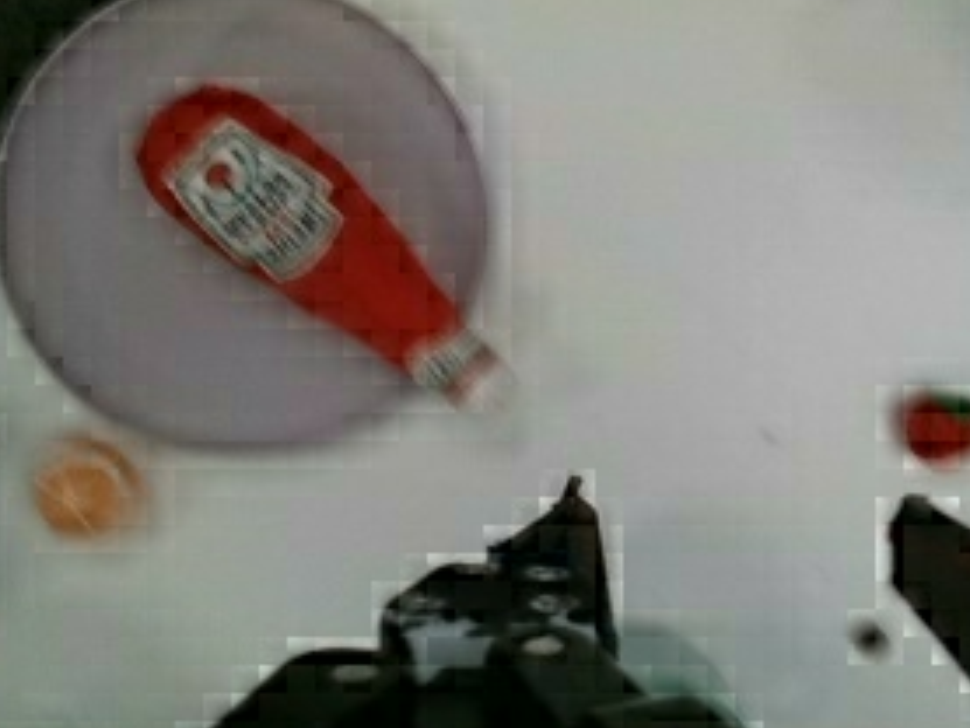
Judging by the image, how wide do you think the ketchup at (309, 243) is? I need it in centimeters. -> 6.4 centimeters
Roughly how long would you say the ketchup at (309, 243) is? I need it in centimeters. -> 22.1 centimeters
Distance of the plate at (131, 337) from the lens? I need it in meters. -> 0.567 meters
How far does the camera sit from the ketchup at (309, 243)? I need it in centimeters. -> 54.2 centimeters
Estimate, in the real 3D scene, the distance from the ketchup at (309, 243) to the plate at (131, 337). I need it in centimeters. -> 11.2 centimeters
